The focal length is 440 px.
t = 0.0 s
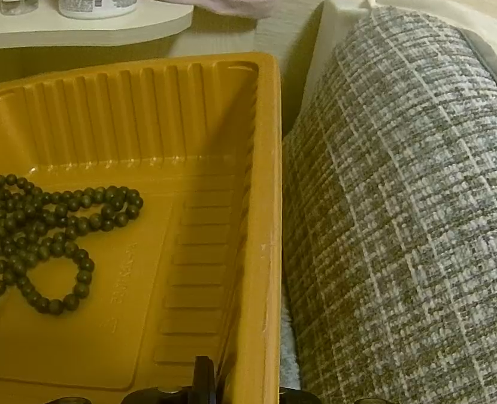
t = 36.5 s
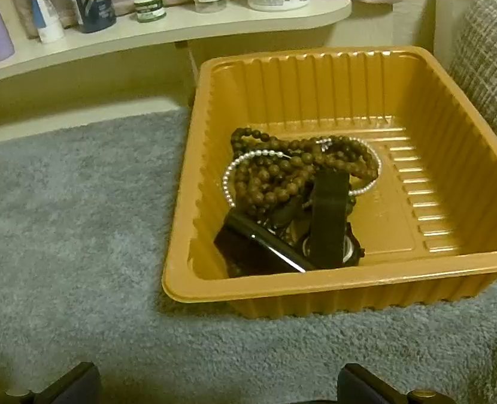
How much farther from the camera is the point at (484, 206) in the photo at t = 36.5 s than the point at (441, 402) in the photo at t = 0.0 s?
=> 11.7 cm
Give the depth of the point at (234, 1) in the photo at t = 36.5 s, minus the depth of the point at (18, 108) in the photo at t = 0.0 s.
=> 16.2 cm
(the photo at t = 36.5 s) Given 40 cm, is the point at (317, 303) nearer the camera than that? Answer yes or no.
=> yes
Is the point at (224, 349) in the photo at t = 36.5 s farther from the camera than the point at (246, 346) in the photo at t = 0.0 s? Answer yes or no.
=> yes
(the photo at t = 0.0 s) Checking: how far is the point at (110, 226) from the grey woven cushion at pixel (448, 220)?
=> roughly 17.7 cm
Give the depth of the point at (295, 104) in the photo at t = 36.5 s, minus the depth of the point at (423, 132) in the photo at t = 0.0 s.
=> 20.6 cm
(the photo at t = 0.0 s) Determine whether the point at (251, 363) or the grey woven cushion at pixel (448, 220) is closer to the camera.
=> the point at (251, 363)
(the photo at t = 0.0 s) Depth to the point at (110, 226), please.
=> roughly 24.6 cm
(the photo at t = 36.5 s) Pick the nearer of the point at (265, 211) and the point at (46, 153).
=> the point at (265, 211)
